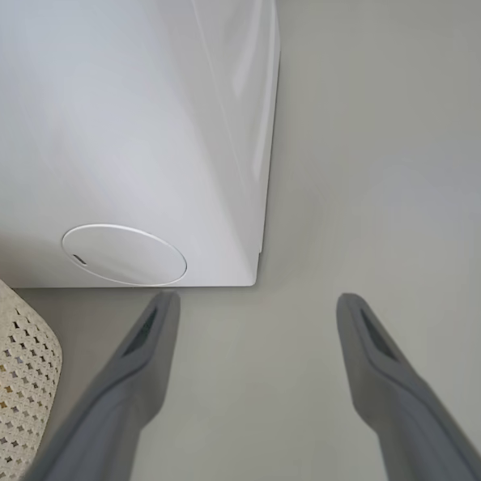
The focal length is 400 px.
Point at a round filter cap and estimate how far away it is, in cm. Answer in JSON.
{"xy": [125, 256], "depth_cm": 33.8}
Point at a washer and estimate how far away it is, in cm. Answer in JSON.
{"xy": [52, 110], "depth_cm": 21.1}
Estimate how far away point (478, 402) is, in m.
0.30
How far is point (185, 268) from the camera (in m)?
0.35
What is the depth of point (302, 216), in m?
0.43
